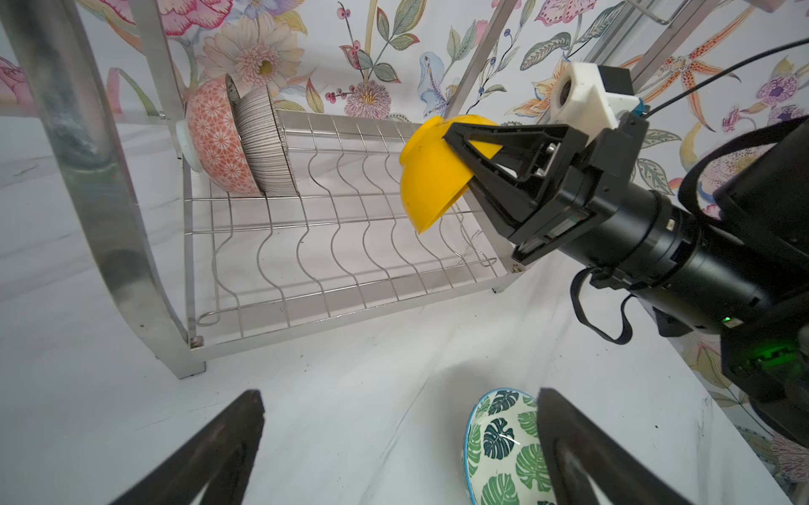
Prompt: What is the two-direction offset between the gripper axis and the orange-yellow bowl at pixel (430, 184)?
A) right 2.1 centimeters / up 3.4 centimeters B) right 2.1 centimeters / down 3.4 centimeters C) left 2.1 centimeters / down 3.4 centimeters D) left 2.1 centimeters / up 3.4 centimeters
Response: A)

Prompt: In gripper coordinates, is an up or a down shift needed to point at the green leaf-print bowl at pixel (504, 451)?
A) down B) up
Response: A)

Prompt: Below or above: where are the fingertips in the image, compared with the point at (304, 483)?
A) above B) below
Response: A)

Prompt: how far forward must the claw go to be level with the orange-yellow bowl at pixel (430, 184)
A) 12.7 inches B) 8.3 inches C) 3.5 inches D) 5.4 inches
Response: D)

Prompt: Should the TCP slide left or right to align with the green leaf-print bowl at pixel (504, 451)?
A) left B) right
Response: B)

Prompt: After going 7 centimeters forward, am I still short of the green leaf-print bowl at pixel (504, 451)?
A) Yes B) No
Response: A)

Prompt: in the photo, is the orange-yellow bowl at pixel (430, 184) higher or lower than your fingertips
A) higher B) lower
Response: A)

